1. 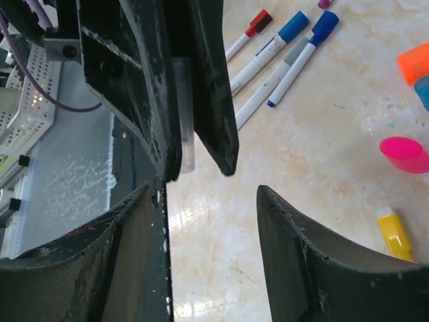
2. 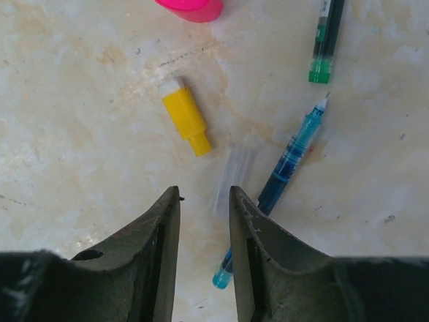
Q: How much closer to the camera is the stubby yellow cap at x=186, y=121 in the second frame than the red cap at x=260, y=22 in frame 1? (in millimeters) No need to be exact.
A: 206 mm.
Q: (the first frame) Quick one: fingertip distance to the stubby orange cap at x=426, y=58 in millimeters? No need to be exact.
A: 192 mm.
